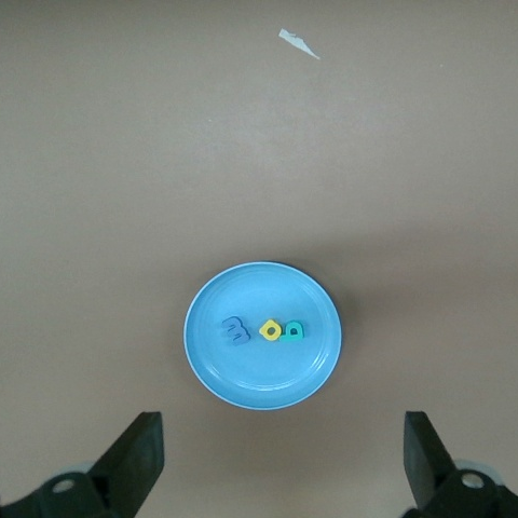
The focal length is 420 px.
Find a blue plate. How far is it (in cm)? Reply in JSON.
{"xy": [254, 371], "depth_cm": 55.4}
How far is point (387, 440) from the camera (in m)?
0.588
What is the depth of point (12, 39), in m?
0.472
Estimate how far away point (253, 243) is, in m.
0.528
